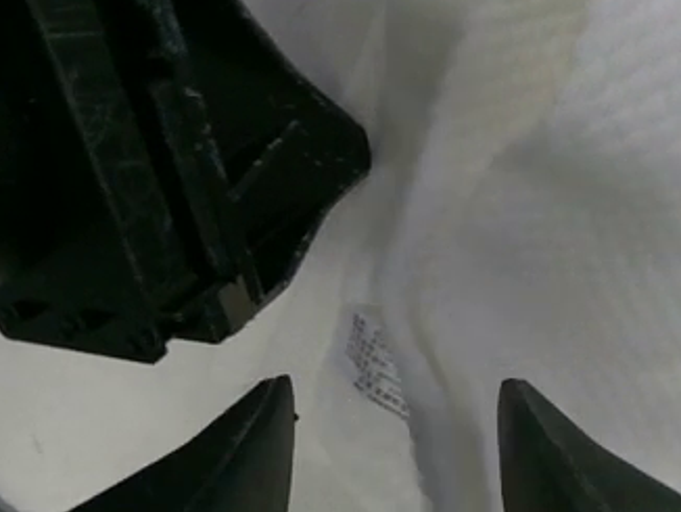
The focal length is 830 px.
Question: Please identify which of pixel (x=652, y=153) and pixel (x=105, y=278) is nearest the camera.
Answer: pixel (x=105, y=278)

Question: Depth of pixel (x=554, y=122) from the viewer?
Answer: 20.0 cm

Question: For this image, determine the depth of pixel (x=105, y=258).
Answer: 13.7 cm

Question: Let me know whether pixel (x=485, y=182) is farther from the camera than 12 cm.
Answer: yes

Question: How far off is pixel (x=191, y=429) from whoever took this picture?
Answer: 28.3 cm

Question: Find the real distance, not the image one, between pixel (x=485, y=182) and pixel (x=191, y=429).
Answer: 13.7 cm

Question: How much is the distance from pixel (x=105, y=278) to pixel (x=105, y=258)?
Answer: 0.5 cm

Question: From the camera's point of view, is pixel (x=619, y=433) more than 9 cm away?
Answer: yes

